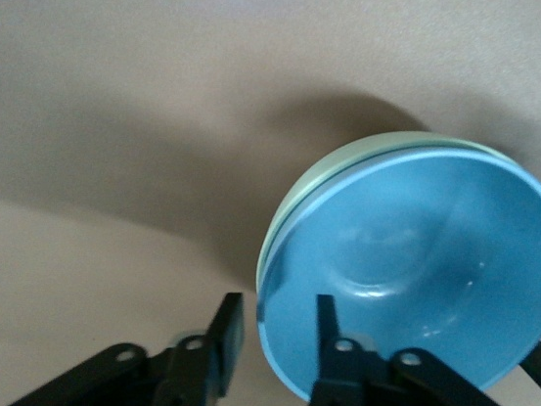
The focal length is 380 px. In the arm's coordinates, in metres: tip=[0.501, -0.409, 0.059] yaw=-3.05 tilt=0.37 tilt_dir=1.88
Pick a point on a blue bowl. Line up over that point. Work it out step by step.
Blue bowl: at (428, 269)
Going straight down, the gripper lands at: (278, 329)
Gap right in the picture ≈ 0.082 m
Gap up in the picture ≈ -0.004 m
Picture right, in the arm's axes = (cos(yaw), sin(yaw)) = (cos(-3.05), sin(-3.05)) = (-0.996, -0.091)
Picture up, in the arm's axes = (-sin(yaw), cos(yaw)) = (0.091, -0.996)
Move = gap right × picture right + gap up × picture up = 0.082 × (-0.996, -0.091) + (-0.004) × (0.091, -0.996) = (-0.082, -0.003) m
Goal = tip + move = (0.501, -0.409) + (-0.082, -0.003) = (0.419, -0.412) m
Length of the move = √((-0.082)² + (-0.003)²) = 0.082 m
Lined up before moving (within 0.02 m)? 0.082 ≥ 0.02, so no
